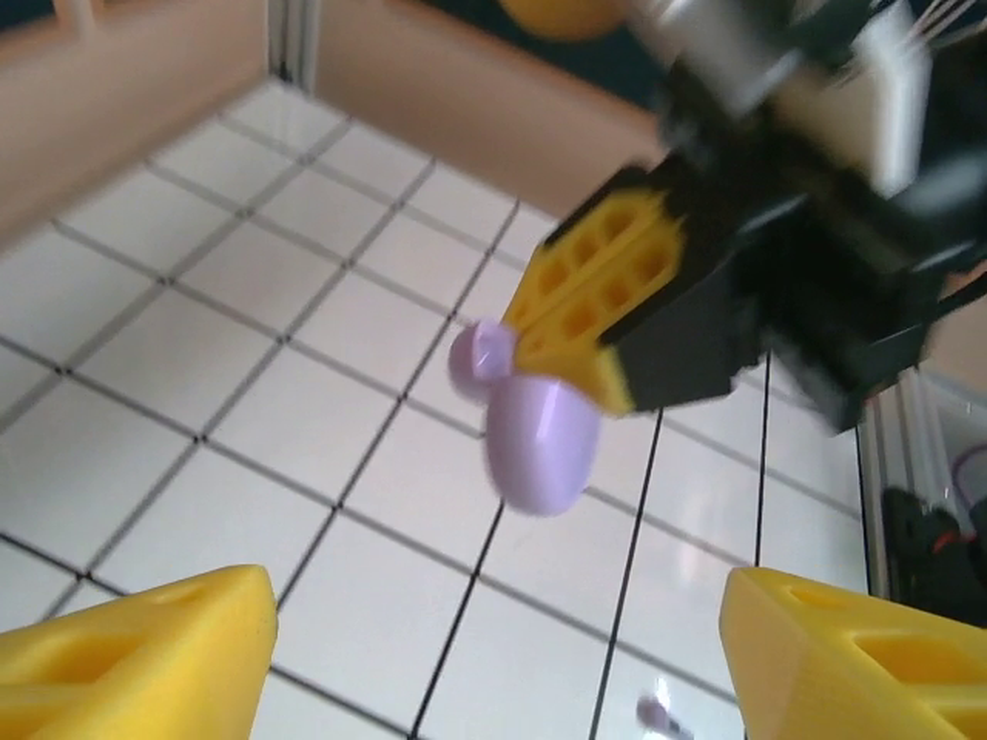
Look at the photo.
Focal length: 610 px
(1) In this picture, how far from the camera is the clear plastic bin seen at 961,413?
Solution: around 672 mm
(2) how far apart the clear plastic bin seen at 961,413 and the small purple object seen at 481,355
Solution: around 736 mm
